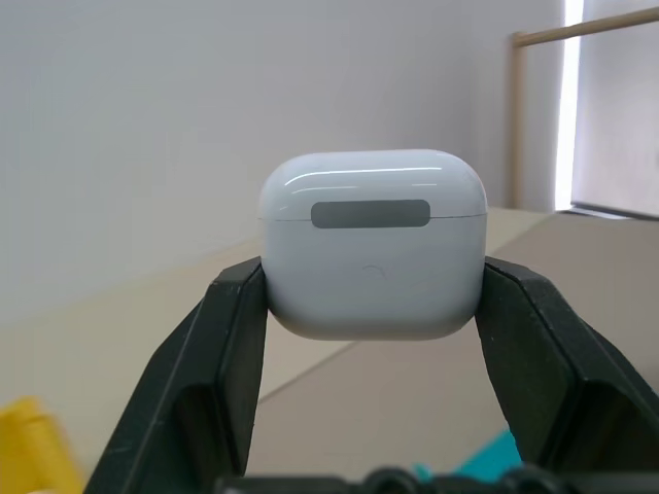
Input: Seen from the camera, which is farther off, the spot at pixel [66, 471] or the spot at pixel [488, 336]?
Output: The spot at pixel [66, 471] is deeper.
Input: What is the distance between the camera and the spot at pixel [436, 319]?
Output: I'd say 3.4 inches.
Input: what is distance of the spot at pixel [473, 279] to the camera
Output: About 3.4 inches from the camera.
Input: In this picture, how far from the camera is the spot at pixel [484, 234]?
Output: The camera is 3.4 inches from the spot at pixel [484, 234].
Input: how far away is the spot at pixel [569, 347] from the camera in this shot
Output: It's roughly 2.5 inches from the lens.
